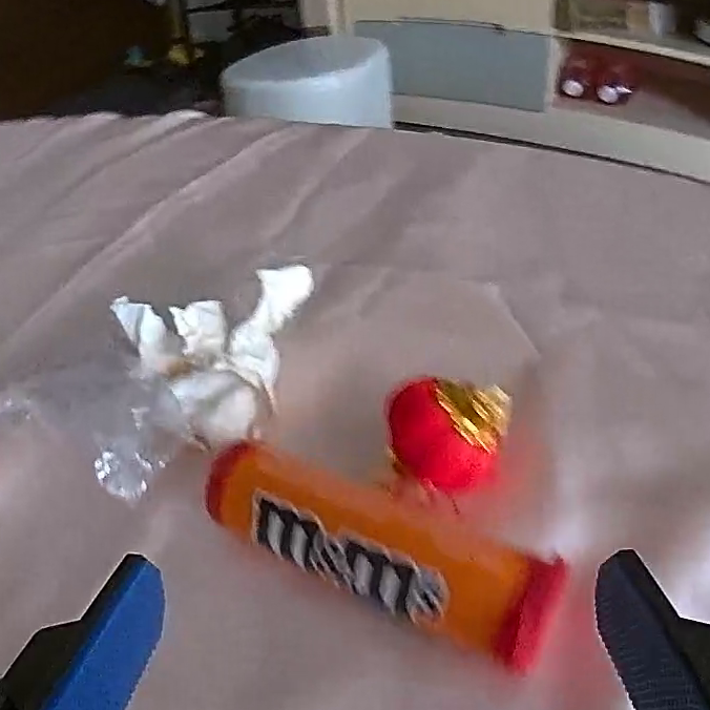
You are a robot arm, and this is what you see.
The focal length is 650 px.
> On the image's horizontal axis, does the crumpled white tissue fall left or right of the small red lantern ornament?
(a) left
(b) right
(a) left
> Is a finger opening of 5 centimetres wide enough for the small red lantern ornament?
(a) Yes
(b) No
(a) Yes
